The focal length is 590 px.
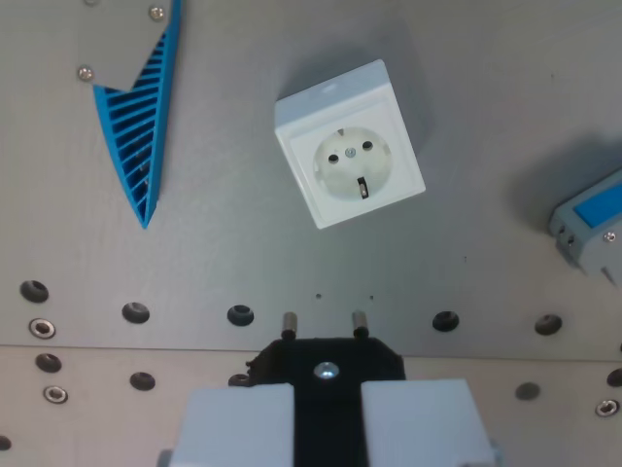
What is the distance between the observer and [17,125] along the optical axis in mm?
336

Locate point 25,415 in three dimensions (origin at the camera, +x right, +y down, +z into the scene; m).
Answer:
(-0.217, 0.134, 0.446)

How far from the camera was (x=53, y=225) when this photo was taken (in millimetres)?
367

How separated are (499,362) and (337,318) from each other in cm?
12.4

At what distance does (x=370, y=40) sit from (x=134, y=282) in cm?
21.3

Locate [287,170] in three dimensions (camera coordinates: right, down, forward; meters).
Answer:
(-0.016, -0.040, 0.350)

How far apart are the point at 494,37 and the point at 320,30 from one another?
93 mm

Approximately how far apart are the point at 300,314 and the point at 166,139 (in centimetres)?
14.7

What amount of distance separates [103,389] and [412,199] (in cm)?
26.3

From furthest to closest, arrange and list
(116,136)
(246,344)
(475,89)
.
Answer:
(246,344), (475,89), (116,136)

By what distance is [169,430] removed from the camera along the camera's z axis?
17.89 inches

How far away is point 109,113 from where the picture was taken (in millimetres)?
299

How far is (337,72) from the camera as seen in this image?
1.059 feet

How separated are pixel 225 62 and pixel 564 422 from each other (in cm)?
36.5

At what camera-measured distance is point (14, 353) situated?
417 mm

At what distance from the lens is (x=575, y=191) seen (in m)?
0.360

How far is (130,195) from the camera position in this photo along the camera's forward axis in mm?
322

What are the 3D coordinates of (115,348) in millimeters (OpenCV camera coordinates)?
(-139, 77, 415)

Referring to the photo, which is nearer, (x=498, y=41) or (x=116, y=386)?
(x=498, y=41)

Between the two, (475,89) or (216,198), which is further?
(216,198)

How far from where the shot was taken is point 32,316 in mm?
401

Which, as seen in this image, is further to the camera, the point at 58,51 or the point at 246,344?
the point at 246,344

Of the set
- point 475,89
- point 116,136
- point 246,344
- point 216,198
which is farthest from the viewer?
point 246,344
